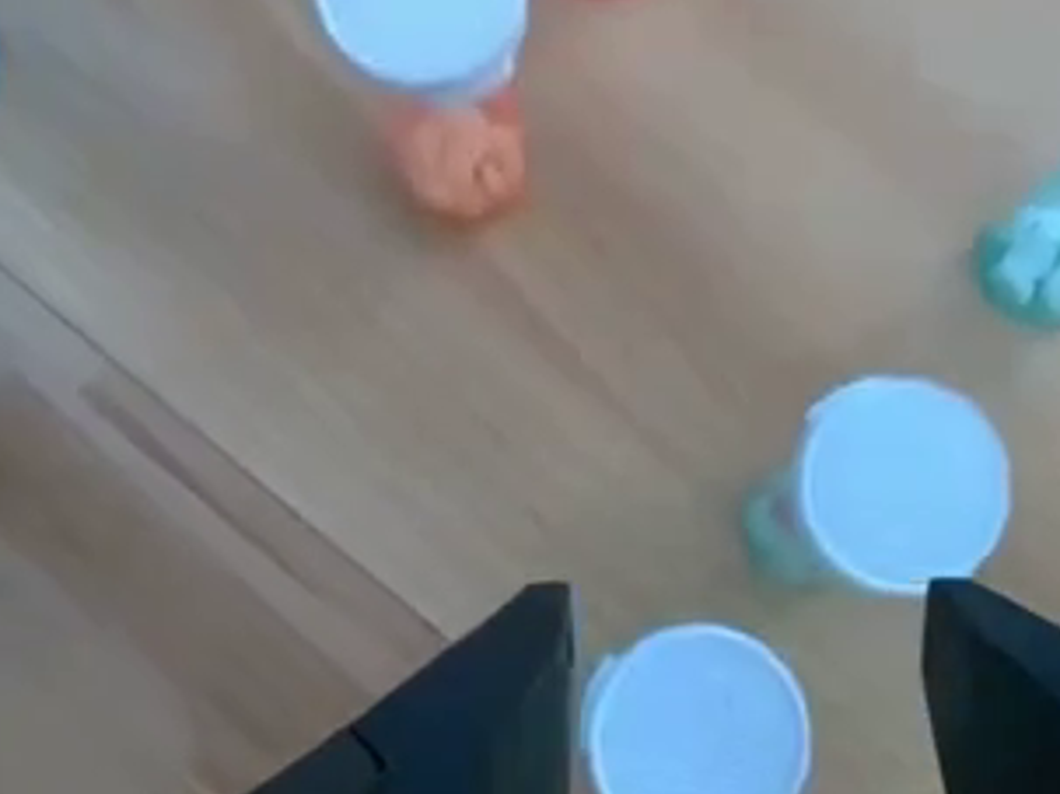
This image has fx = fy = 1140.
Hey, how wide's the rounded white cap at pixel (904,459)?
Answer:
1.0 inches
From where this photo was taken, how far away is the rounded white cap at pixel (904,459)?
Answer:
5.5 inches
